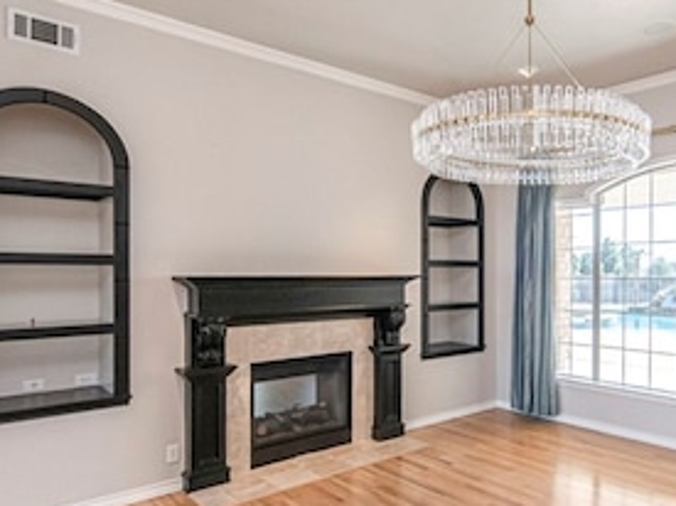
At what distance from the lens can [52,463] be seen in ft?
12.9

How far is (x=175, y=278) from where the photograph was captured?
14.0ft

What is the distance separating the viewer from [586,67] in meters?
4.37

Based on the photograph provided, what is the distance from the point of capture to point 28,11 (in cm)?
392

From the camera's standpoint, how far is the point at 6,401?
392 cm

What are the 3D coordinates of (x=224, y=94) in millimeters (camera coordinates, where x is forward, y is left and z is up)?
(4523, 707, 1115)

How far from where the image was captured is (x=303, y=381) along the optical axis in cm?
498

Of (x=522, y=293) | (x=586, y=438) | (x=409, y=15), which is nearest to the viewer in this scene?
(x=409, y=15)

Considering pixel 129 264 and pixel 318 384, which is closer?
pixel 129 264

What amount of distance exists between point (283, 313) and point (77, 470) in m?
1.52

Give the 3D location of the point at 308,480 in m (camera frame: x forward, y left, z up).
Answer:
(4.22, 0.14, -1.60)

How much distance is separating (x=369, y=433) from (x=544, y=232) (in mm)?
2429

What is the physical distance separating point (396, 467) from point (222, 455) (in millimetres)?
1211

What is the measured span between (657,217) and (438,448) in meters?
2.67

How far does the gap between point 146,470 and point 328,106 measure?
117 inches

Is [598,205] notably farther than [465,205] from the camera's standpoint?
No

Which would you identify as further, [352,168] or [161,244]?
[352,168]

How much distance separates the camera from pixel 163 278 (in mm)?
4272

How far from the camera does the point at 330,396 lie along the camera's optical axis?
505cm

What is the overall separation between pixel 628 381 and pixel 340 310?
2.58 meters

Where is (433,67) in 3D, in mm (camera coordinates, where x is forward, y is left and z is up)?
(4687, -823, 1486)

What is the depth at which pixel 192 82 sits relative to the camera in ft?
14.4

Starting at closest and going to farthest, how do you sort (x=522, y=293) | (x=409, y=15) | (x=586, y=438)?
(x=409, y=15) < (x=586, y=438) < (x=522, y=293)
